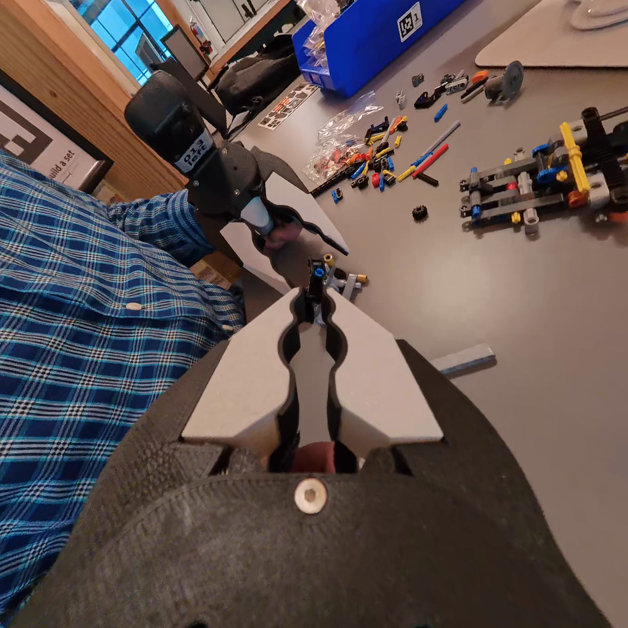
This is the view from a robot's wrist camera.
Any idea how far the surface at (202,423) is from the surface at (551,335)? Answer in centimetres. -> 19
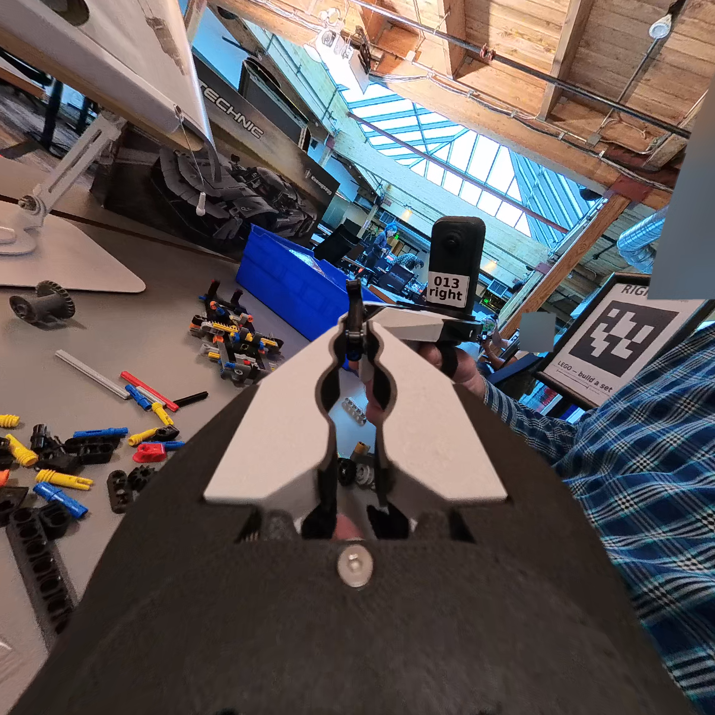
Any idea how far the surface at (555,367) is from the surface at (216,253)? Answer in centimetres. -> 83
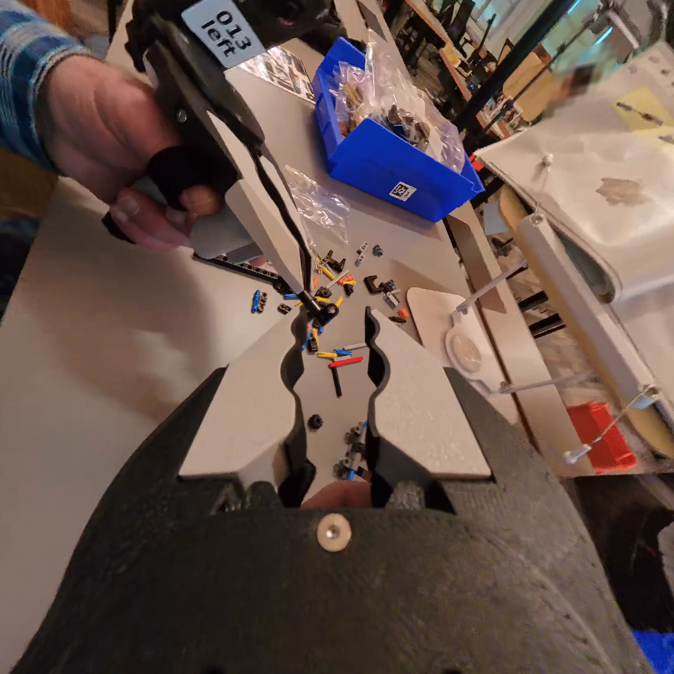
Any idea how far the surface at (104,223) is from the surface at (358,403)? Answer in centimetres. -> 26
